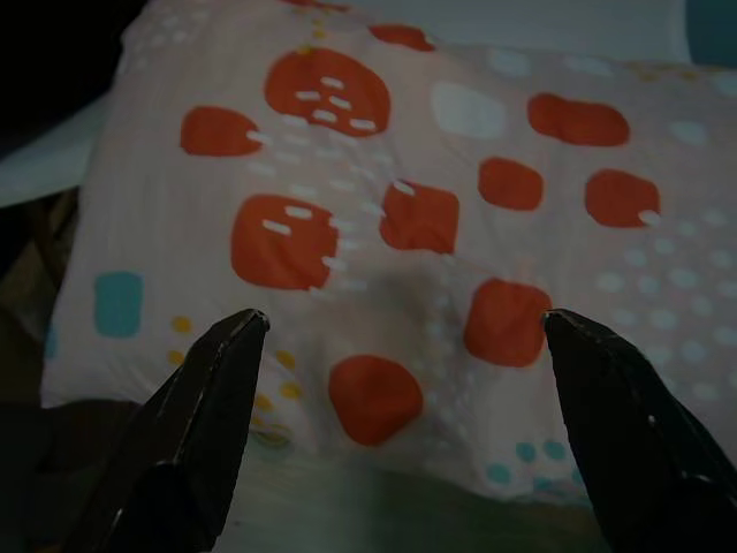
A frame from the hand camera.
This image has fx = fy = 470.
> Give me the direct distance from point (x=536, y=282) to point (x=73, y=385). I need it in m. No need to be exact.
0.33
> distance from camera to point (x=301, y=152), in m? No need to be exact.
0.31
> How far from the camera would you say point (x=340, y=297) is, in m? No need to be exact.
0.29
> Work out how far point (x=337, y=236) is from the camera's viewpoint. I need it in m. No need to be exact.
0.30
> between point (x=73, y=385) and point (x=293, y=386) which is further from camera
point (x=73, y=385)
